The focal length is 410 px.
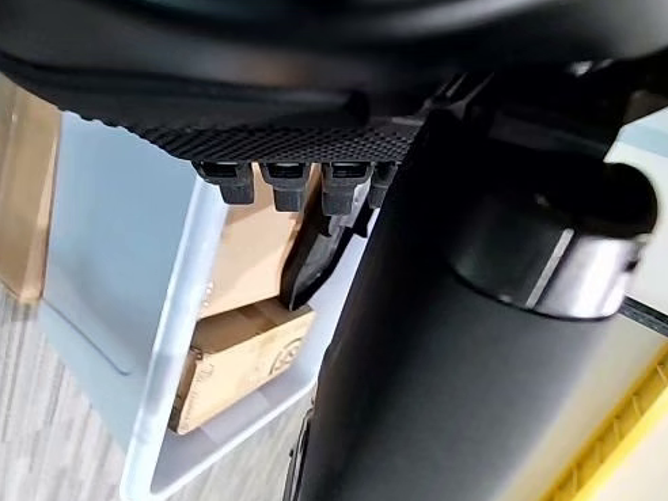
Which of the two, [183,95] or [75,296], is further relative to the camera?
[75,296]

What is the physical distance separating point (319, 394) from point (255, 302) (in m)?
0.520

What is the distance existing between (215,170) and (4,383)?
0.897 meters

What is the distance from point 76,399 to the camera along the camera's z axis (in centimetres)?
91.3

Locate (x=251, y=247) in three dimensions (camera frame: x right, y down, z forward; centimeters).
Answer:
(-10.5, -0.2, 52.4)

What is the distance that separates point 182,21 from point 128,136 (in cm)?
40.8

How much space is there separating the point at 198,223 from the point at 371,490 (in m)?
0.279

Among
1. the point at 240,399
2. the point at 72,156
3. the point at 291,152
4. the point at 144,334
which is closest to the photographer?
the point at 291,152

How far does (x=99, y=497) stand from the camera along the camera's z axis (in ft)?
3.767

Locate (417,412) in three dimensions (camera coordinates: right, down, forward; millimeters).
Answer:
(14, 26, 68)

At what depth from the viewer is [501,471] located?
7.4cm

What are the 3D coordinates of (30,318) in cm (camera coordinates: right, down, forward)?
(-55.5, 12.5, 73.6)

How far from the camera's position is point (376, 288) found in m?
0.067

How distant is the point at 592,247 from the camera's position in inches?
2.12

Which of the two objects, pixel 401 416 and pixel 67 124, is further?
pixel 67 124

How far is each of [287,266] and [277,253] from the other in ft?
0.136

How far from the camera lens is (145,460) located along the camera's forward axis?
1.390ft

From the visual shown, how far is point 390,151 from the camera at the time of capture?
0.309 feet

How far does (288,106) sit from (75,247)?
0.520m

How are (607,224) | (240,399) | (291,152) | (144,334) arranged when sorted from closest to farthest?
(607,224), (291,152), (144,334), (240,399)

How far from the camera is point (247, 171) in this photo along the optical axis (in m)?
0.139

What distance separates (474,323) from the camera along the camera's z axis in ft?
0.197

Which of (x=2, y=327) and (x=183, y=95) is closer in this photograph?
(x=183, y=95)
